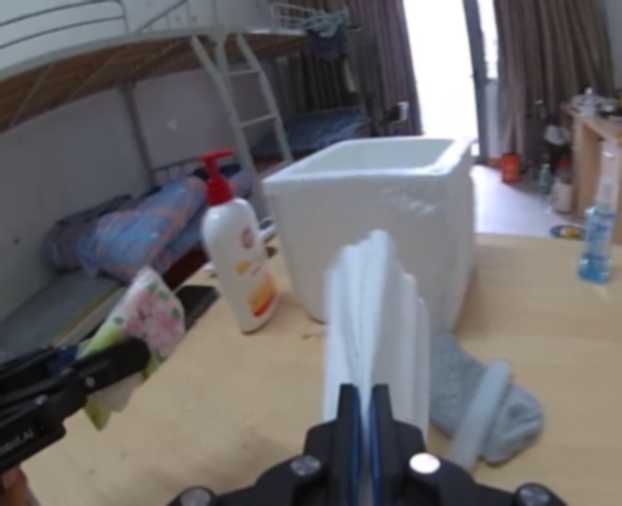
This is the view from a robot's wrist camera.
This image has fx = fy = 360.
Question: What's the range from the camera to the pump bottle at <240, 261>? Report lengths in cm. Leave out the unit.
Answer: 37.0

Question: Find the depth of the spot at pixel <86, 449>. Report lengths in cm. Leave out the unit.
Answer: 28.2

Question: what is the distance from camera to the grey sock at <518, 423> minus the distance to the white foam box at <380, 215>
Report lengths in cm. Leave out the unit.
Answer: -8.9

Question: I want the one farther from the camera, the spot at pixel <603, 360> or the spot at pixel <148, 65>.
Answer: spot at pixel <148, 65>

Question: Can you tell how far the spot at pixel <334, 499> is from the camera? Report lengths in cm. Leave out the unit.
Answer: 6.5

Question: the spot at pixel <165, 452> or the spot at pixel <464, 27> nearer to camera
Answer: spot at pixel <165, 452>

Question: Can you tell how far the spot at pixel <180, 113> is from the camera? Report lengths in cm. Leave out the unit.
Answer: 273.5

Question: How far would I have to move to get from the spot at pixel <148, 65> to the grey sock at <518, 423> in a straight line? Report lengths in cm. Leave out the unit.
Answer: 254.3

